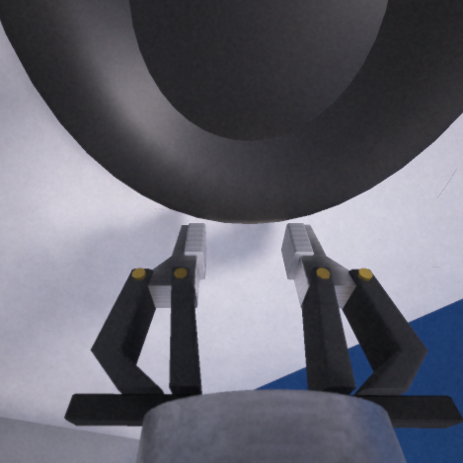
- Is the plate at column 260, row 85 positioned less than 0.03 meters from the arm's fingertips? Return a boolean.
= false
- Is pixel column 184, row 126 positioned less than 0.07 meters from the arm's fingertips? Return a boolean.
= true
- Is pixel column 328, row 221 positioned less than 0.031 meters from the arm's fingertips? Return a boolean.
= false
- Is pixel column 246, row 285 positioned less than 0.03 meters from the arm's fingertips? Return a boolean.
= false
